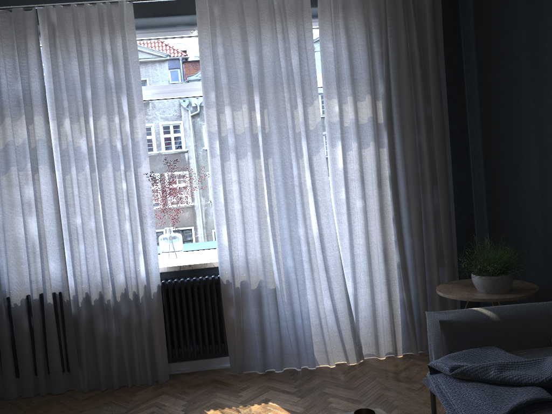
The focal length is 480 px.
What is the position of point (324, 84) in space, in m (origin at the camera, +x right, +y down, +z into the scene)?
(0.36, -0.97, 3.55)

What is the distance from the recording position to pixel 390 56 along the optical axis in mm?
3569

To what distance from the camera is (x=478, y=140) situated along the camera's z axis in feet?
12.1

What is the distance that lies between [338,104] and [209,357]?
2172 mm

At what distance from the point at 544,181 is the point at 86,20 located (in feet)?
10.6

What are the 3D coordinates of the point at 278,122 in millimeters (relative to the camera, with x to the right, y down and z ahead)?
(18, -679, 3509)

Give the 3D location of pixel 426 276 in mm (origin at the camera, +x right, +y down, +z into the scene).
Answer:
(1143, 473, 3639)

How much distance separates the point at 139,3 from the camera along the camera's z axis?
11.8 ft

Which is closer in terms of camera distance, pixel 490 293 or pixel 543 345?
pixel 543 345

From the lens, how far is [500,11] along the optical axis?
127 inches

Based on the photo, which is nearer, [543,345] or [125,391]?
[543,345]

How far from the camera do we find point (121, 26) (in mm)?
3379

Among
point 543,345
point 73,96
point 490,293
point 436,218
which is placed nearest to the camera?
point 543,345

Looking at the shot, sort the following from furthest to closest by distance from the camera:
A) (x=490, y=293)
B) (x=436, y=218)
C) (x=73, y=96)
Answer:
(x=436, y=218), (x=73, y=96), (x=490, y=293)

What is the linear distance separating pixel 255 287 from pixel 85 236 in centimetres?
127

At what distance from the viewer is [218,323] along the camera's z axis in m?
3.57

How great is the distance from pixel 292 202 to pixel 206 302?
1036 millimetres

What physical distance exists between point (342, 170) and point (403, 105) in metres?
0.67

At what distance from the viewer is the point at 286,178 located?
350cm

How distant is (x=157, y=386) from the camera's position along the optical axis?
3.47 m

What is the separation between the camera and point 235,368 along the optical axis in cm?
358

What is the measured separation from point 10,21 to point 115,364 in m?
2.56

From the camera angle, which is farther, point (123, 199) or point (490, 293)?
point (123, 199)
